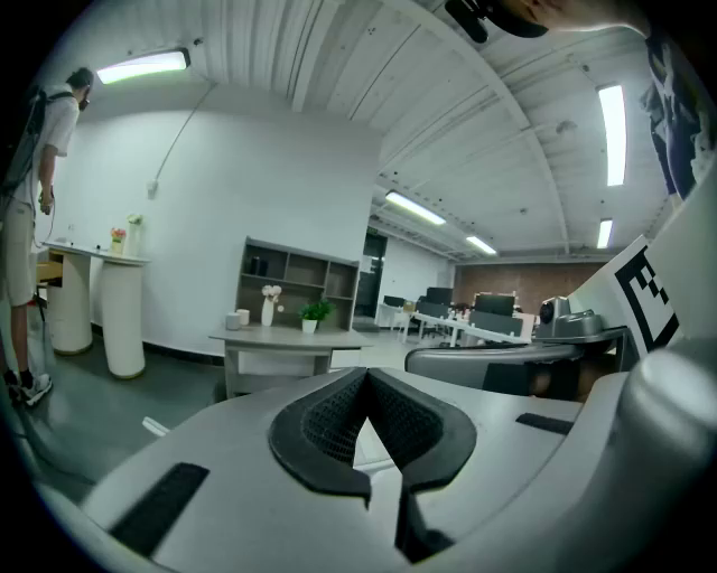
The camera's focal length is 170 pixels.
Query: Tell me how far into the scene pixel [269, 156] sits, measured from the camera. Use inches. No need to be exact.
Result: 44 in
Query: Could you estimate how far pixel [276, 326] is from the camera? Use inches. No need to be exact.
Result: 44 in
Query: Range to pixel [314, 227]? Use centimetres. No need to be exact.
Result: 134 cm
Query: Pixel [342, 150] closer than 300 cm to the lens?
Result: yes
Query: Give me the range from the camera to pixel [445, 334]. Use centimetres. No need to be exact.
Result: 419 cm
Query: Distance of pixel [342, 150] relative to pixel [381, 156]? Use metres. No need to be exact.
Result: 0.90 m
